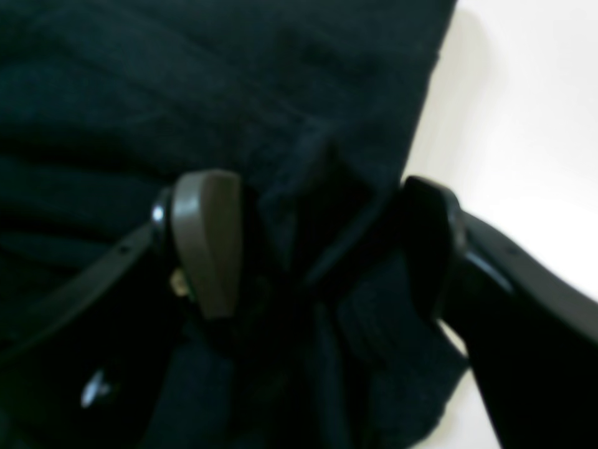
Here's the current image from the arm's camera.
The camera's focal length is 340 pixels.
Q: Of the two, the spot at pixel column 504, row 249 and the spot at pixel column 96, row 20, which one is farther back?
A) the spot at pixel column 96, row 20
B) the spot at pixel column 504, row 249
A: A
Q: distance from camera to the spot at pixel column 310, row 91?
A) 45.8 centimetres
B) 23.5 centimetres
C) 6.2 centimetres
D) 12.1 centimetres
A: D
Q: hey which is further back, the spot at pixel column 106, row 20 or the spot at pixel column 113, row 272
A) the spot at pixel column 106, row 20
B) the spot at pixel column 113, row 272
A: A
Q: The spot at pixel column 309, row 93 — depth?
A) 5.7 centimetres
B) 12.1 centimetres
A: B
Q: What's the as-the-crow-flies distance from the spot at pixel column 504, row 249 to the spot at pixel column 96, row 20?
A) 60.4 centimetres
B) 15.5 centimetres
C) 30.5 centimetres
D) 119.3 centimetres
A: B
